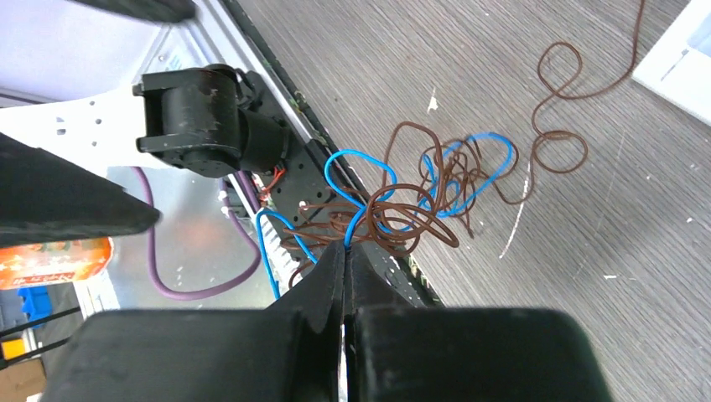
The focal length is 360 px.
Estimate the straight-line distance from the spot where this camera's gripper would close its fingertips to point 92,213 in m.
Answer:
0.10

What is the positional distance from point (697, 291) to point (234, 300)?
0.43 meters

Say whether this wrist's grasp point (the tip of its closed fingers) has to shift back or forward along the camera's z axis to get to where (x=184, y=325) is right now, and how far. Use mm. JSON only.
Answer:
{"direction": "back", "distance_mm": 116}

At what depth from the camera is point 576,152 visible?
0.26 metres

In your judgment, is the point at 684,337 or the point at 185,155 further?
the point at 185,155

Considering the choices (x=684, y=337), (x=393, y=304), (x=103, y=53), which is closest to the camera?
(x=393, y=304)

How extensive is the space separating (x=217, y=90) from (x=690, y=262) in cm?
36.0

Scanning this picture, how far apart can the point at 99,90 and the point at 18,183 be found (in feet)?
1.87

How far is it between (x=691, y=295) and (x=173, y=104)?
39.0cm

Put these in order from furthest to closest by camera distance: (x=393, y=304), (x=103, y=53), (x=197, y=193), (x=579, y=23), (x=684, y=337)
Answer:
(x=103, y=53) > (x=197, y=193) > (x=579, y=23) > (x=684, y=337) > (x=393, y=304)

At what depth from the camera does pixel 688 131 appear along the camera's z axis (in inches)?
9.04

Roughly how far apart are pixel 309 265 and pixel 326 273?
28.4 centimetres

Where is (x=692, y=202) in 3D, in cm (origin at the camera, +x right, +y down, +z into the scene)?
(21.7, -0.2, 22.8)

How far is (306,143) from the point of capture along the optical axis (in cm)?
39.5

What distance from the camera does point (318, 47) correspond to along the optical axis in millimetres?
394

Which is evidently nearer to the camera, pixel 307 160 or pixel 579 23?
pixel 579 23

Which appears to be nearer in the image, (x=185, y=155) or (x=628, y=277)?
(x=628, y=277)

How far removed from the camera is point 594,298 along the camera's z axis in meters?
0.25

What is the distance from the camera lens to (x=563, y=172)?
0.27 m

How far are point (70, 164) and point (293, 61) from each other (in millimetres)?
310

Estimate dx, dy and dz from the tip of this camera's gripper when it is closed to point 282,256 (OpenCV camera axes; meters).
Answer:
(-0.073, 0.039, 0.258)

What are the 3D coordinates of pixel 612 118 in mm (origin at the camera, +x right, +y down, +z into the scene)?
(183, -61, 251)

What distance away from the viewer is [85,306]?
664mm

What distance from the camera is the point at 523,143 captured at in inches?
11.09

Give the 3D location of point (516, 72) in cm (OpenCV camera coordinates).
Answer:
(13.1, -10.6, 28.5)

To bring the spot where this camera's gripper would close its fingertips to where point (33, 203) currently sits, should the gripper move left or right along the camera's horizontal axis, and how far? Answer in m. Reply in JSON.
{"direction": "left", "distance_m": 0.108}

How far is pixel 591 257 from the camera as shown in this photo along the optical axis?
0.838ft
